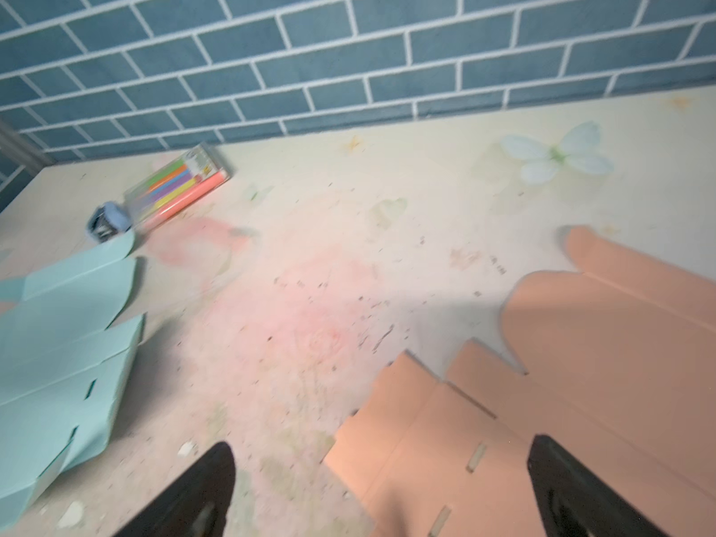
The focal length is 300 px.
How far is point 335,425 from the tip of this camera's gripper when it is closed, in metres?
0.161

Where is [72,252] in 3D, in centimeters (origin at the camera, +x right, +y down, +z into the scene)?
(-41.1, -2.1, 46.8)

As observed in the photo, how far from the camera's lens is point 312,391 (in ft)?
0.847

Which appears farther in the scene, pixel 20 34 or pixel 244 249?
pixel 20 34

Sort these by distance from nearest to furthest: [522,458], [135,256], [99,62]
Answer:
[522,458] < [135,256] < [99,62]

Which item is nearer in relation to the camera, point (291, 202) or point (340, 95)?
point (291, 202)

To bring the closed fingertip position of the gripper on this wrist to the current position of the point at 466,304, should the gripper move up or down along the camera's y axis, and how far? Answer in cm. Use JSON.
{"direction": "up", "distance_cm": 2.3}

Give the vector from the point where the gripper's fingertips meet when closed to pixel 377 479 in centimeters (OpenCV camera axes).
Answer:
(0.9, 8.6, 11.7)

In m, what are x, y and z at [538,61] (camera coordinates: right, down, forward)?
(0.225, -0.241, 0.373)

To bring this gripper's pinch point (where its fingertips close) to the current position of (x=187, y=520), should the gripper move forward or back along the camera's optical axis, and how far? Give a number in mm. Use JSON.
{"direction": "back", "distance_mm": 21}

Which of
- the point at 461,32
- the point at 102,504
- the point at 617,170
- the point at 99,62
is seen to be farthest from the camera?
the point at 99,62

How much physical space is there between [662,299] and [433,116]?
0.352 meters

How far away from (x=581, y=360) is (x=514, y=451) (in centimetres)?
8.2

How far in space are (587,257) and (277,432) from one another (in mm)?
299

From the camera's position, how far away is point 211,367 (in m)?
0.298

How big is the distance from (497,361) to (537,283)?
0.253ft

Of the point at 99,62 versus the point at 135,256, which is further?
the point at 99,62

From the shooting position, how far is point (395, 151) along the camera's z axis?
1.315 feet

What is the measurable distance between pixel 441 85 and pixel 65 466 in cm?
55.4

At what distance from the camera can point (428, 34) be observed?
37.6 centimetres

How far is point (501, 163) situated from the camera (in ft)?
1.121

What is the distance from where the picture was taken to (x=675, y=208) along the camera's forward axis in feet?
0.847

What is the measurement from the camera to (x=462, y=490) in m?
0.192

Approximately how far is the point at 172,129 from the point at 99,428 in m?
0.475

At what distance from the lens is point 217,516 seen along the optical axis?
8.3 centimetres

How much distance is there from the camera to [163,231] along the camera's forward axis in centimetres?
43.9

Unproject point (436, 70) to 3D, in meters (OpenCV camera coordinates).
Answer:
(0.105, -0.245, 0.404)
